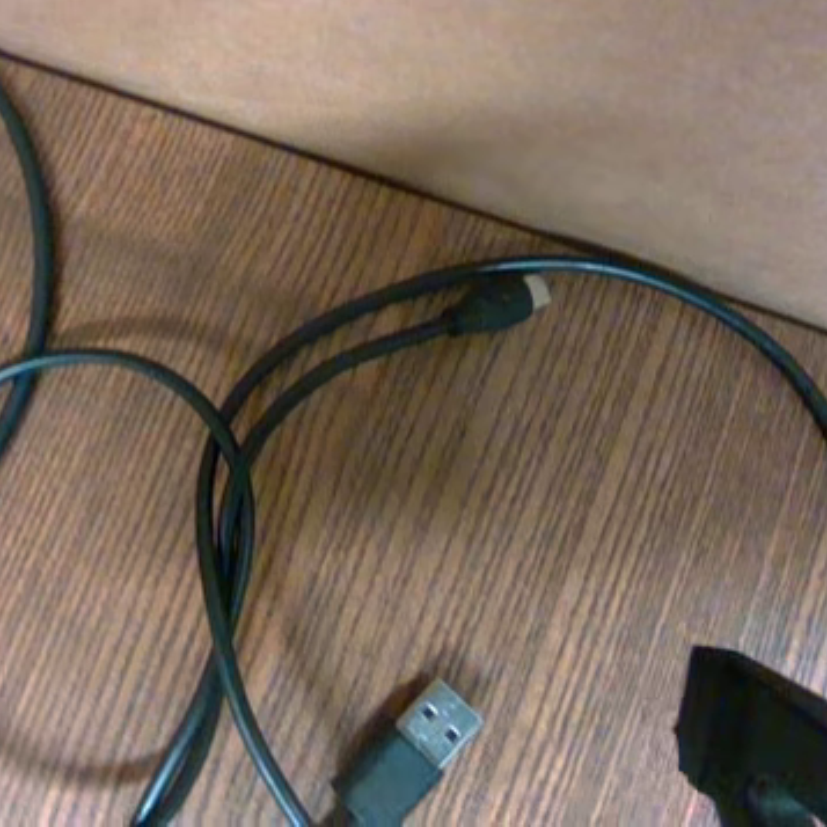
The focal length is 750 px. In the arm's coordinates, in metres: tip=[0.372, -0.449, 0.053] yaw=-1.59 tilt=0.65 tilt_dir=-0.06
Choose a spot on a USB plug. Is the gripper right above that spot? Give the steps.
USB plug: at (415, 747)
Going straight down, the gripper lands at: (326, 644)
Gap right in the image ≈ 0.017 m
Gap up in the image ≈ -0.019 m
Image right, in the arm's axes = (cos(yaw), sin(yaw)) = (cos(-1.59), sin(-1.59)) = (-0.019, -1.000)
Image up, in the arm's axes = (-sin(yaw), cos(yaw)) = (1.000, -0.019)
Move = gap right × image right + gap up × image up = 0.017 × (-0.019, -1.000) + (-0.019) × (1.000, -0.019) = (-0.019, -0.017) m
Target = tip + move = (0.372, -0.449) + (-0.019, -0.017) = (0.353, -0.466) m
Length of the move = √((-0.019)² + (-0.017)²) = 0.025 m
Lined up (within 0.02 m)? 0.025 ≥ 0.02, so no
